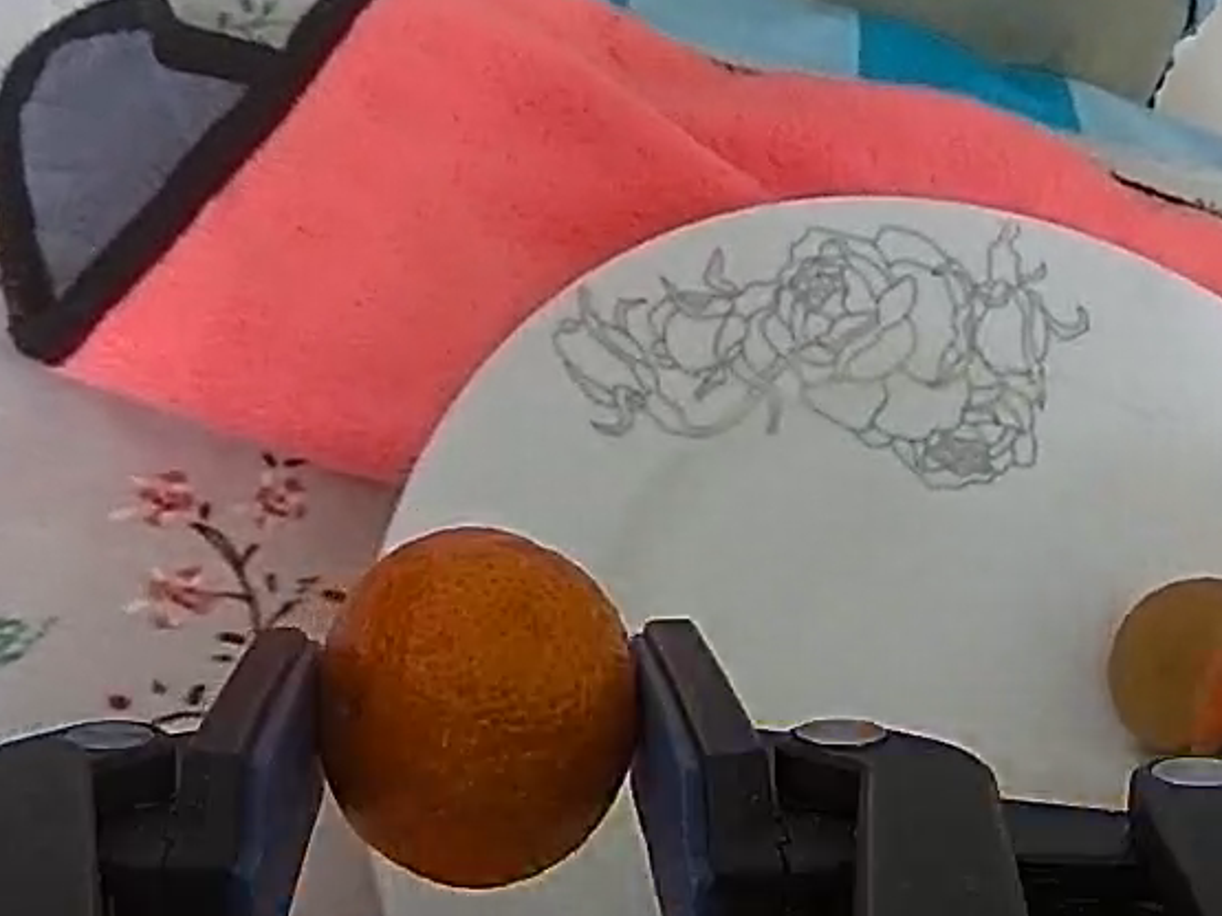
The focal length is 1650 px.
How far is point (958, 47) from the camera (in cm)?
39.6
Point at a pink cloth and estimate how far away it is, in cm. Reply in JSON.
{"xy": [492, 133], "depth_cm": 28.0}
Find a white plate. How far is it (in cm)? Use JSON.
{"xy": [897, 441], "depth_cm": 26.9}
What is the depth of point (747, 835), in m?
0.101
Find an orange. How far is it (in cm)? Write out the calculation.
Location: (481, 670)
Endpoints: (477, 529), (477, 888)
Size in the image = 888 - 529 = 359 px
Physical size ≈ 3.1 cm
Distance from the camera = focal length · physical size / size in the image = 1650 · 3.1 / 359 = 14.2 cm
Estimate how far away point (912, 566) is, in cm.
25.4
